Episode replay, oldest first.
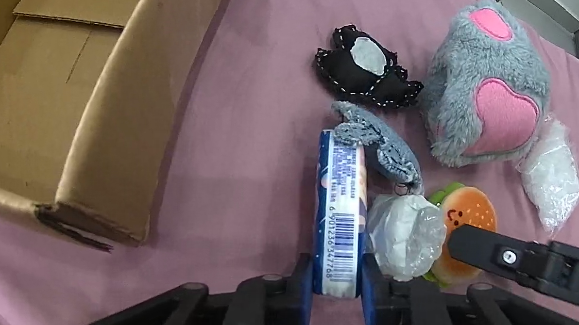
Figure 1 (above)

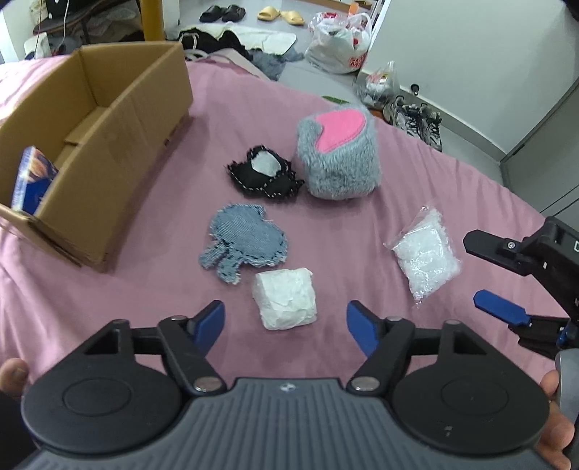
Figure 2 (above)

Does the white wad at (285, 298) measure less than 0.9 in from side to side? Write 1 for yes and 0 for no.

0

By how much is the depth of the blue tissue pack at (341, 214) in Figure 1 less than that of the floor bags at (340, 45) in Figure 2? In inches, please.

30.1

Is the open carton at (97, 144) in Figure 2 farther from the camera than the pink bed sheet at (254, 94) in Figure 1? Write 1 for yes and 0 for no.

0

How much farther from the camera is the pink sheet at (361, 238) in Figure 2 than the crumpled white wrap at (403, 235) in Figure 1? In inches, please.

2.8

